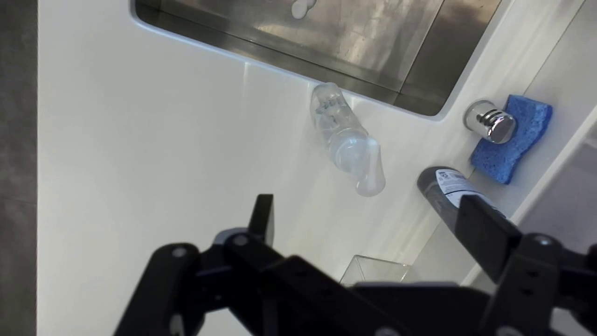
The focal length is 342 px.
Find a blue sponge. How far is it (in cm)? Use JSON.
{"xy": [527, 131], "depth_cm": 42.4}
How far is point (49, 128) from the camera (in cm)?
41.7
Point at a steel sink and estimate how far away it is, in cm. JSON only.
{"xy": [373, 37], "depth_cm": 57.4}
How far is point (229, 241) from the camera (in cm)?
11.4
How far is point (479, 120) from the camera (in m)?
0.445
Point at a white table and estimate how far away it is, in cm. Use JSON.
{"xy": [141, 154], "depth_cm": 44.8}
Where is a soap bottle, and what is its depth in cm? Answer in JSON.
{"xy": [446, 195], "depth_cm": 44.5}
